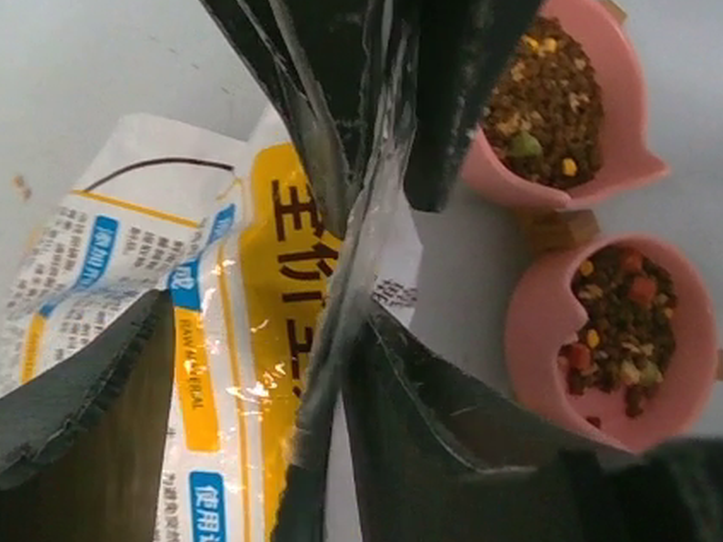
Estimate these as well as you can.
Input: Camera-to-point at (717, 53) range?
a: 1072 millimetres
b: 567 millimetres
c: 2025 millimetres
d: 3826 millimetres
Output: b
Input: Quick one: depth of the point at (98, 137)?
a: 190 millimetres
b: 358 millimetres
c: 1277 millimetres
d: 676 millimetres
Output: b
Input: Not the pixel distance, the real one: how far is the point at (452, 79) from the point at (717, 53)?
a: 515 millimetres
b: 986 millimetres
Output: a
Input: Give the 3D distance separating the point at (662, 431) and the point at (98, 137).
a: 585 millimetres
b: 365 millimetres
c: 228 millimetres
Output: b
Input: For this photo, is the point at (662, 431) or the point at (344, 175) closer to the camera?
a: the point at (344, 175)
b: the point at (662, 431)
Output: a
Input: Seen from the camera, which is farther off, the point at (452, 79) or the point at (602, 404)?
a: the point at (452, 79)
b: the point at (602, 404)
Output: b
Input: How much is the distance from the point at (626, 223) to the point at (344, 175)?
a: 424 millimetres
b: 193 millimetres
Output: a
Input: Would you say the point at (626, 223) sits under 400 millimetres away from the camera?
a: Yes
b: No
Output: b
